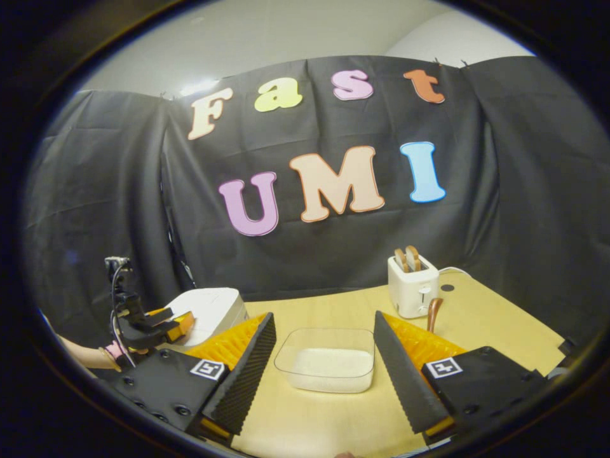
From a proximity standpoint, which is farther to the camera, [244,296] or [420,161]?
[244,296]

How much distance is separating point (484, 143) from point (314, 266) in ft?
3.577

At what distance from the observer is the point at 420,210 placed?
74.8 centimetres

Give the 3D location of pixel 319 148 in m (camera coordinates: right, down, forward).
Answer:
(0.054, -0.377, 0.779)

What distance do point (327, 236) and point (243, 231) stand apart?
0.379 metres

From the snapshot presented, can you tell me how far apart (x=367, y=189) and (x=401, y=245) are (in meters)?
0.303

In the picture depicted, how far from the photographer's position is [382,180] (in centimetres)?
75.8

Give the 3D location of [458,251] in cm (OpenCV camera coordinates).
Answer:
(70.3, 11.5, 73.8)

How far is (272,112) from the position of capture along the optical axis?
2.566 feet

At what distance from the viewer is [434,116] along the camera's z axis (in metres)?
0.652

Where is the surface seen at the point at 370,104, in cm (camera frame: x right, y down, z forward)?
(26.8, -62.8, 70.1)

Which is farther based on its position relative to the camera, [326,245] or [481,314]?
[326,245]

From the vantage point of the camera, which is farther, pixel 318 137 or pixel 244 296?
pixel 244 296

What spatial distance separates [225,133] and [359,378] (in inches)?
43.70

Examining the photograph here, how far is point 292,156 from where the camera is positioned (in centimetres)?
80.3

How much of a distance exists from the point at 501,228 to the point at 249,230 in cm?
122.2

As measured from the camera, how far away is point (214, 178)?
877mm

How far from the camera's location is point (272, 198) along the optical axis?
849 mm

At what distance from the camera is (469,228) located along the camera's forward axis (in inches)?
27.89

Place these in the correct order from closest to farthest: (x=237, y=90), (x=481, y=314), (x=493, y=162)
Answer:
1. (x=481, y=314)
2. (x=493, y=162)
3. (x=237, y=90)

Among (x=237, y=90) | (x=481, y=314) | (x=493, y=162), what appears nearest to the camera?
(x=481, y=314)

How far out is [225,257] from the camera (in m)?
0.937

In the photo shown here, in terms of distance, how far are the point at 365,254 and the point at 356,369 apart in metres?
0.554
